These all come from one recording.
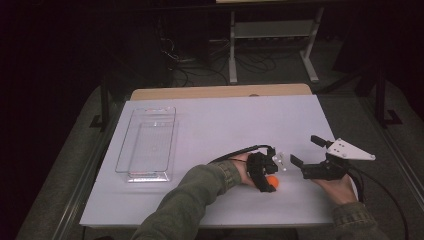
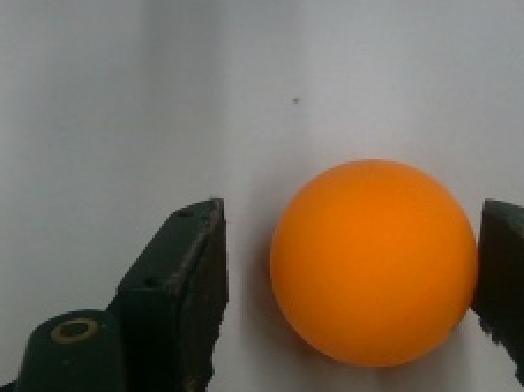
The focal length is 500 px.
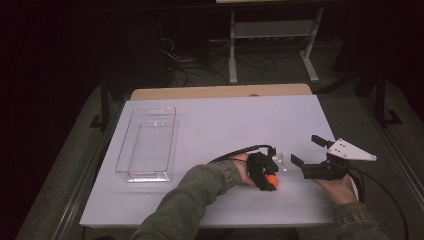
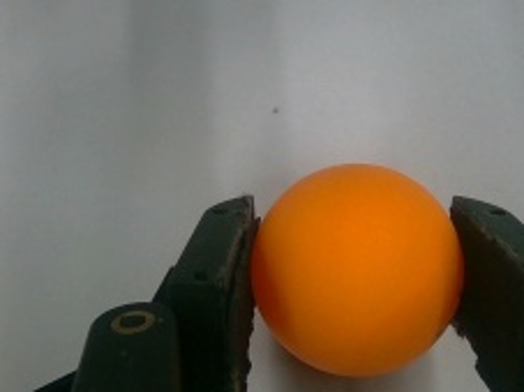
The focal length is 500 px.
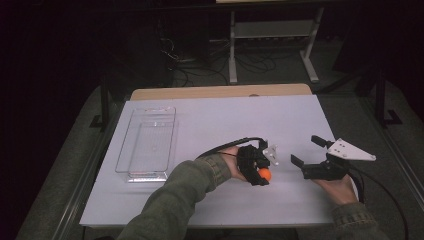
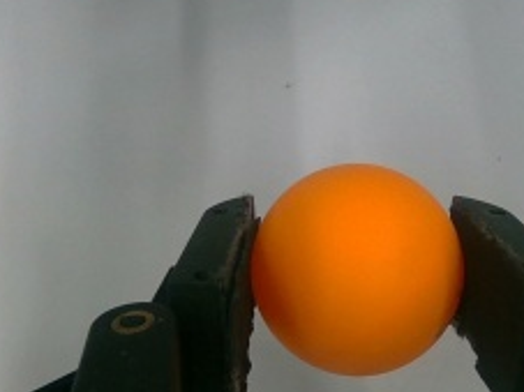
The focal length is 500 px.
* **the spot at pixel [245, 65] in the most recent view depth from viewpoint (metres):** 0.184
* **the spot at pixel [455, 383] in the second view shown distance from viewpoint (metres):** 0.109
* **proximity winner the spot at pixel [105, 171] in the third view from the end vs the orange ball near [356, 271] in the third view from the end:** orange ball near [356, 271] in the third view from the end
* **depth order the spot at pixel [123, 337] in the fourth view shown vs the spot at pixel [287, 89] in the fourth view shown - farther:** spot at pixel [287, 89] in the fourth view shown
